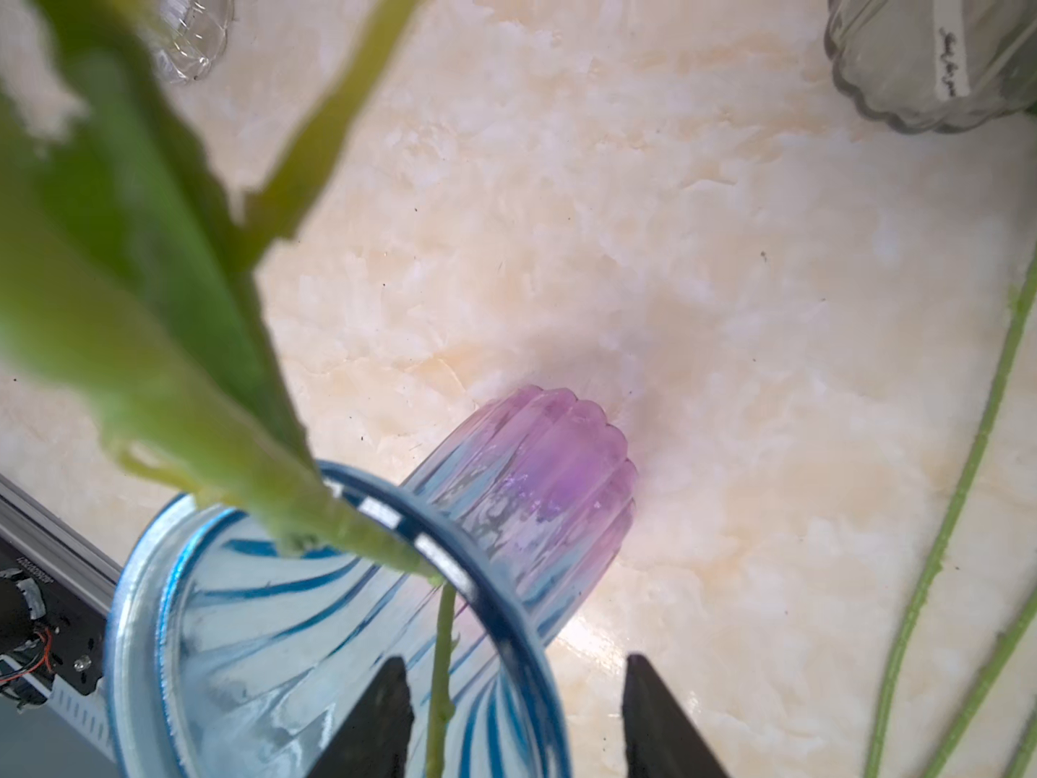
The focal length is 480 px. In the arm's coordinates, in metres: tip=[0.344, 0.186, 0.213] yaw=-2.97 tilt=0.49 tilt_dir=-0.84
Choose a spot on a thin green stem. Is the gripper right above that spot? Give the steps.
Thin green stem: at (975, 697)
Where the gripper would land: (609, 489)
Error right in the picture ~ 0.183 m
Error up in the picture ~ -0.087 m
Picture right, in the arm's axes = (cos(yaw), sin(yaw)) = (cos(-2.97), sin(-2.97)) = (-0.985, -0.171)
Picture up, in the arm's axes = (-sin(yaw), cos(yaw)) = (0.171, -0.985)
Move = error right * picture right + error up * picture up = 0.183 * (-0.985, -0.171) + (-0.087) * (0.171, -0.985) = (-0.195, 0.054) m
Target = tip + move = (0.344, 0.186) + (-0.195, 0.054) = (0.149, 0.240) m
Length of the move = sqrt((-0.195)**2 + 0.054**2) = 0.202 m
Lined up (within 0.02 m)? 0.202 >= 0.02, so no
